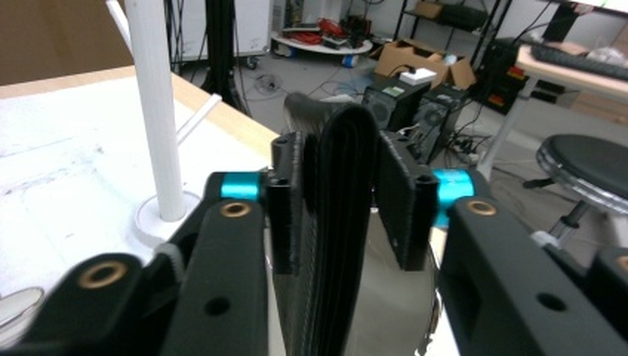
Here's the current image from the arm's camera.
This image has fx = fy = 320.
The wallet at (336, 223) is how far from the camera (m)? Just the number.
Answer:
0.100
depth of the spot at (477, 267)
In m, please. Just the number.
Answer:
0.063
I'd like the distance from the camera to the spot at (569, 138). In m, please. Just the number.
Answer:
0.864
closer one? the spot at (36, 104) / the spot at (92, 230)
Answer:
spot at (92, 230)
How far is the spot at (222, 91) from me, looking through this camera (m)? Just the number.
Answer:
1.323
